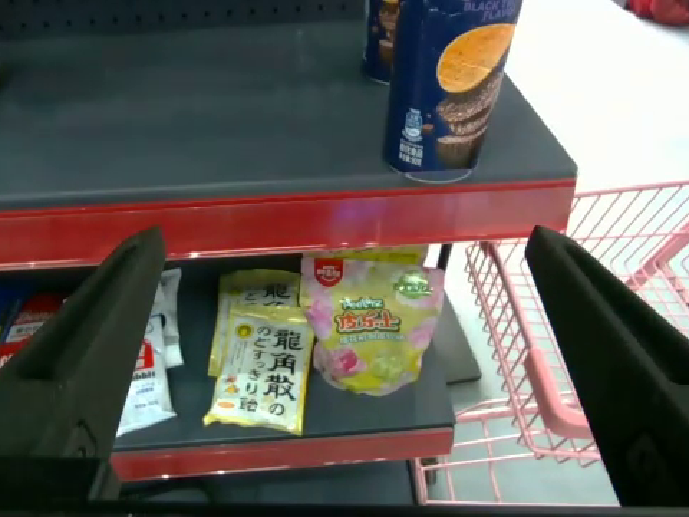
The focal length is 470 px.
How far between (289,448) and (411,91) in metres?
0.50

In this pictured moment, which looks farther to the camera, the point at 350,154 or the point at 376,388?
the point at 376,388

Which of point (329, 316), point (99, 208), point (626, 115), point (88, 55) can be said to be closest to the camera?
point (99, 208)

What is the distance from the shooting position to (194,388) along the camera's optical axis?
652 mm

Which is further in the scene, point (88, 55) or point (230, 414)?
point (230, 414)

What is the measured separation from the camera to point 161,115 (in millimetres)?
375

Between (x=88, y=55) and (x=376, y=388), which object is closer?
(x=88, y=55)

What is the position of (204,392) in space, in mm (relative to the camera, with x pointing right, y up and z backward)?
(-196, -189, -649)

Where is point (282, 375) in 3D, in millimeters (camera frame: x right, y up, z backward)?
(-87, -163, -653)

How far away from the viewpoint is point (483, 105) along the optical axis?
11.04 inches

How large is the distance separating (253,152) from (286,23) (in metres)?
0.27

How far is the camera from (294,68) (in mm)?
441

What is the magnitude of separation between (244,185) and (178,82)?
185mm

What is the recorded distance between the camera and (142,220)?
0.973 feet

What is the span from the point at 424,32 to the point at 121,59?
13.55 inches

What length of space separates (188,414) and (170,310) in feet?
0.55

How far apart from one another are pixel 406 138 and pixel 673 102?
2297 mm

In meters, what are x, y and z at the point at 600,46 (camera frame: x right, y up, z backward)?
(1.219, 1.013, -2.355)

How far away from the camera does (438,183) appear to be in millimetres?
312

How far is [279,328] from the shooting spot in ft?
2.29

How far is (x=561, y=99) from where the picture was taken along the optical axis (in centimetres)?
207.3

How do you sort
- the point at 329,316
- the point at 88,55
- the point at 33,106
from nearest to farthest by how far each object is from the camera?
the point at 33,106
the point at 88,55
the point at 329,316

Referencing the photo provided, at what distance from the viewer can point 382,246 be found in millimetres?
324
